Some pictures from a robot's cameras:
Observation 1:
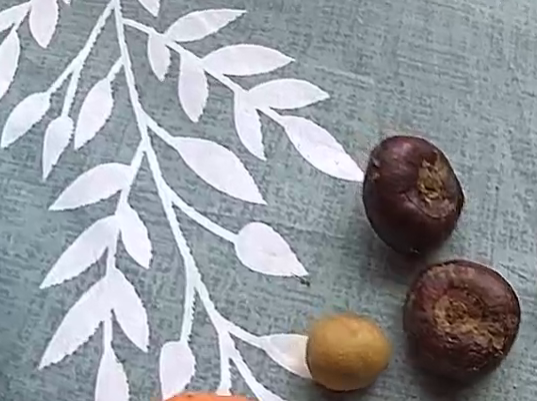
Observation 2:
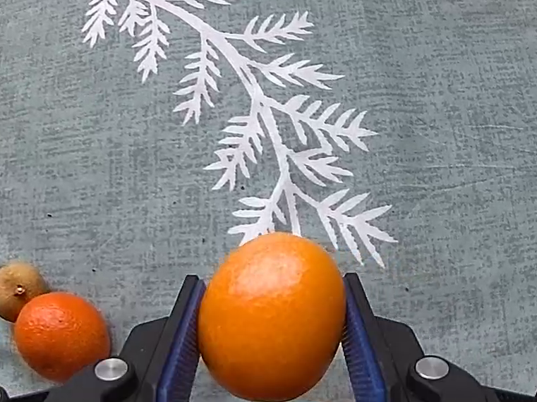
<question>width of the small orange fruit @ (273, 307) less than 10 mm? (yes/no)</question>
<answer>no</answer>
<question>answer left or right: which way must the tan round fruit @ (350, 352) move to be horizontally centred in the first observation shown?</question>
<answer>left</answer>
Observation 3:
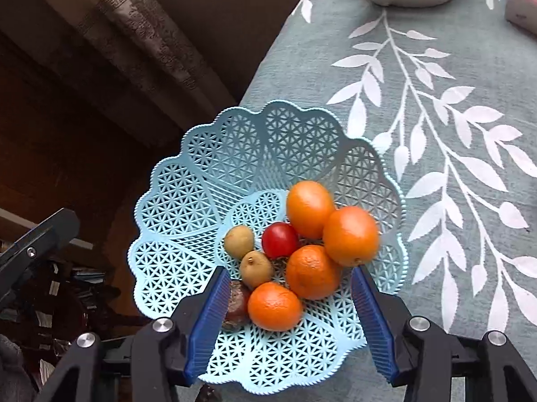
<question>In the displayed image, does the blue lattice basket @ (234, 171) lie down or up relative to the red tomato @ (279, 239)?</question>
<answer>up</answer>
